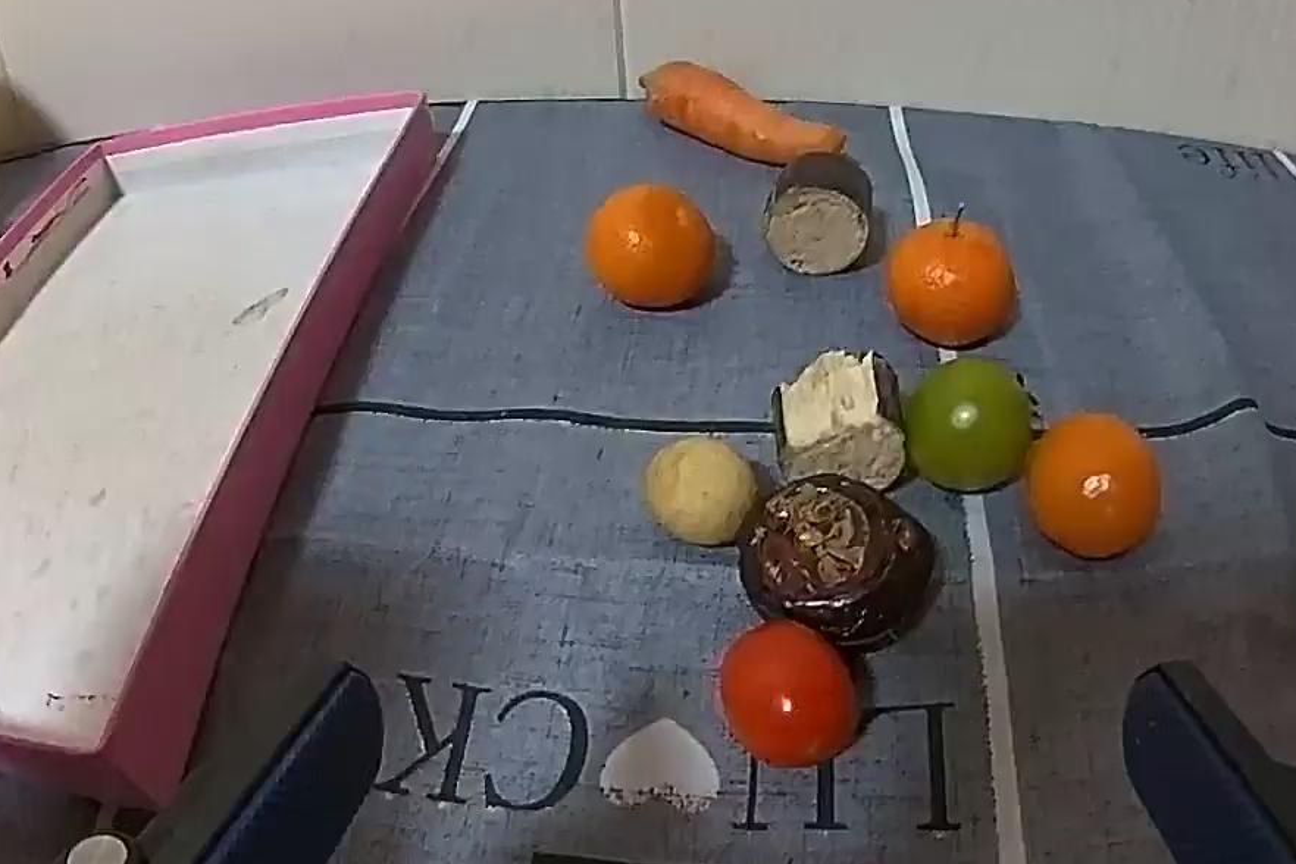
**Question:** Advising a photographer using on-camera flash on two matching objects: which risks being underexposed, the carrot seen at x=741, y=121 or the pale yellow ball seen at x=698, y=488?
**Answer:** the carrot

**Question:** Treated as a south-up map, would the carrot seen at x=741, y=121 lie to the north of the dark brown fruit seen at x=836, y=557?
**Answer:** no

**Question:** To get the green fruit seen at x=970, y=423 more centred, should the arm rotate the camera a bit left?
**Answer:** no

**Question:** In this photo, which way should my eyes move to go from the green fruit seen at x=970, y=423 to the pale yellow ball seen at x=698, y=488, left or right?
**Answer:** left

